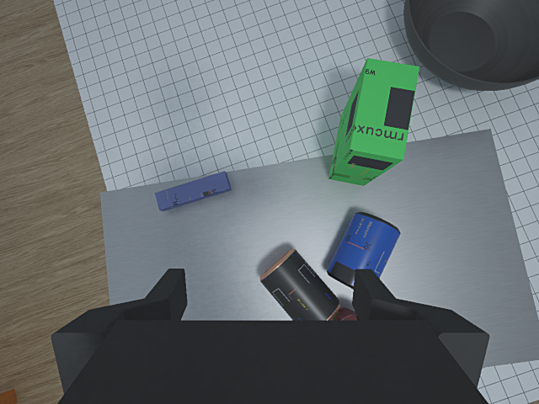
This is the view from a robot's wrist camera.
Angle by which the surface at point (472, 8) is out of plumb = 58 degrees
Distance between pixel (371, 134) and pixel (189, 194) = 30.9 cm
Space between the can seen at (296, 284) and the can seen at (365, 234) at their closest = 1.2 cm
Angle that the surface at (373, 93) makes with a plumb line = 90 degrees
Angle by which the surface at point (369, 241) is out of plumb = 78 degrees
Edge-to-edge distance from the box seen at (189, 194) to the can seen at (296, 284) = 14.2 cm
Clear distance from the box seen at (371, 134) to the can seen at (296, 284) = 13.2 cm
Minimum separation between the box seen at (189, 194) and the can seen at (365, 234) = 20.1 cm
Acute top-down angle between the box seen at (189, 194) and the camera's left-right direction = 17 degrees
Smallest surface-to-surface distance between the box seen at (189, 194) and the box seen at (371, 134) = 16.8 cm
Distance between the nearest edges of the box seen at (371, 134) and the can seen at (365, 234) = 5.0 cm
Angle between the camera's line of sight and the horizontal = 83 degrees
